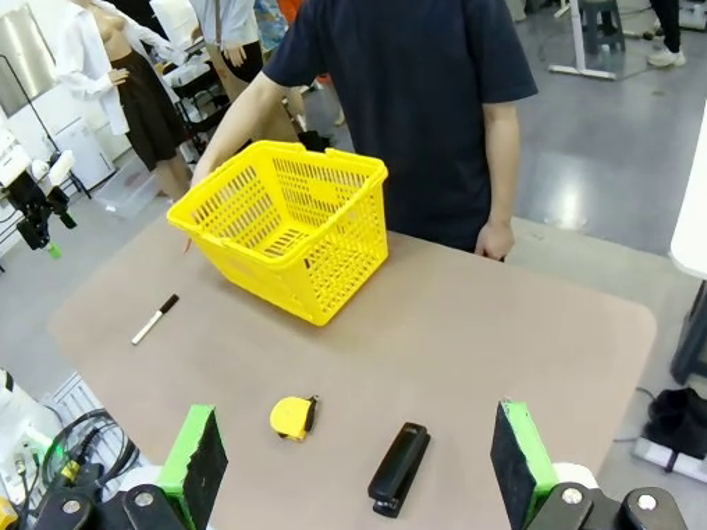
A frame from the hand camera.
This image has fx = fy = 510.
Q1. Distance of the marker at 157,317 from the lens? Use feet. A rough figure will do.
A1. About 4 ft

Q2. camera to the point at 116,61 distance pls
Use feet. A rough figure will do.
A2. About 8 ft

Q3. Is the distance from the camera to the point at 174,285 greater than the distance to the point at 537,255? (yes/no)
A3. No

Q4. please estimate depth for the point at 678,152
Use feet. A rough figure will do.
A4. About 7 ft

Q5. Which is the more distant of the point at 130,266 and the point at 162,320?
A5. The point at 130,266

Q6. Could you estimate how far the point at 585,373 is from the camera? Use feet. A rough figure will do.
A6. About 2 ft

